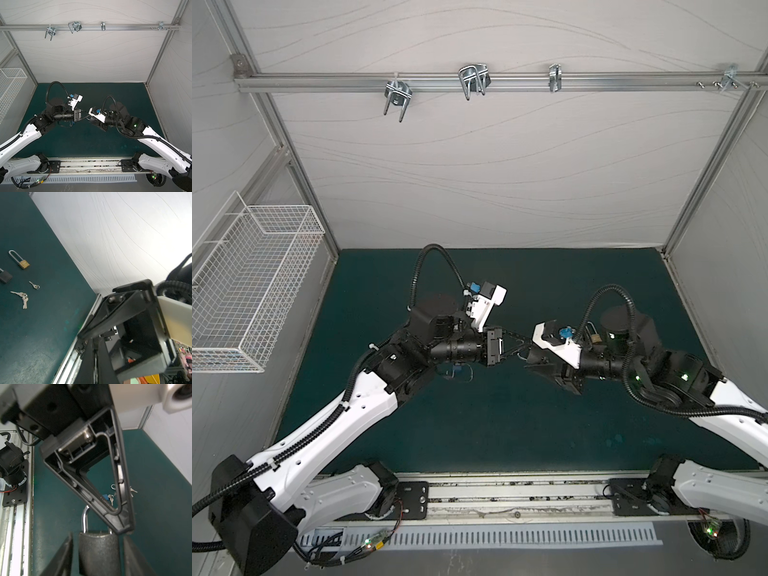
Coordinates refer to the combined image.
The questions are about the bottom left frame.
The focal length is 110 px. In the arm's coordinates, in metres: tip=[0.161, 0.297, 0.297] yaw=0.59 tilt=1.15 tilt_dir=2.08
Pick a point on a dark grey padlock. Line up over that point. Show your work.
Dark grey padlock: pixel (98, 554)
Spot straight below the gripper: (97, 542)
Offset right in the picture: about -0.001 m
Offset up in the picture: about -0.010 m
Picture right, in the arm's axes = (cos(yaw), sin(yaw)) = (cos(0.59), sin(0.59)) = (0.831, 0.556)
Picture up, in the arm's axes = (-sin(yaw), cos(yaw)) = (-0.556, 0.831)
Move = offset right * picture right + offset up * picture up = -0.001 * (0.831, 0.556) + (-0.010) * (-0.556, 0.831) = (0.005, -0.009) m
Goal = tip + move = (0.161, 0.297) + (0.005, -0.009) = (0.166, 0.288) m
Distance to move = sqrt(0.005^2 + (-0.009)^2) = 0.010 m
Lined up already (within 0.02 m)? 0.010 < 0.02, so yes
